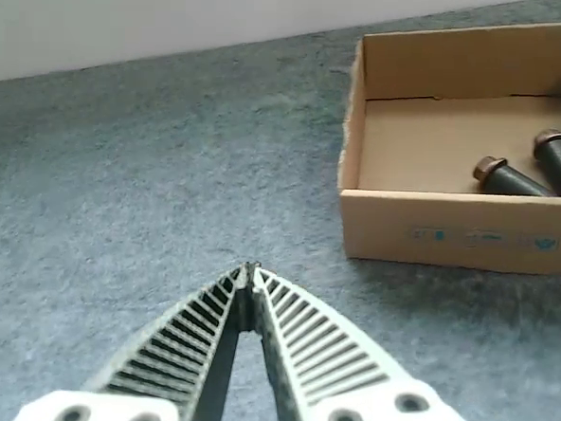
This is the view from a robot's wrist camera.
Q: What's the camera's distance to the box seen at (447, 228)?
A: approximately 19.9 centimetres
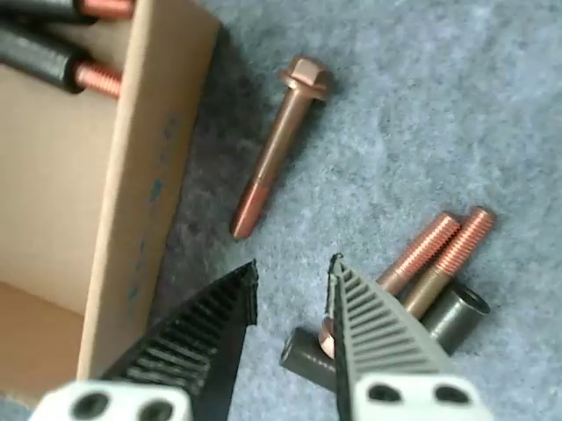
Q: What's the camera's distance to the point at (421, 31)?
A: approximately 13.7 centimetres
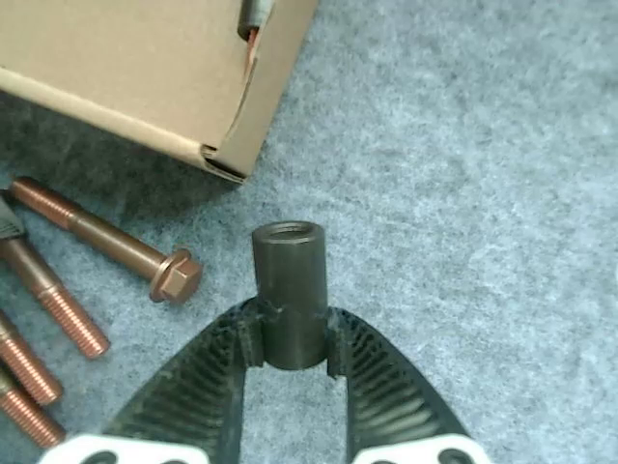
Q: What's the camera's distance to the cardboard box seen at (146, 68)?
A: approximately 15.4 centimetres
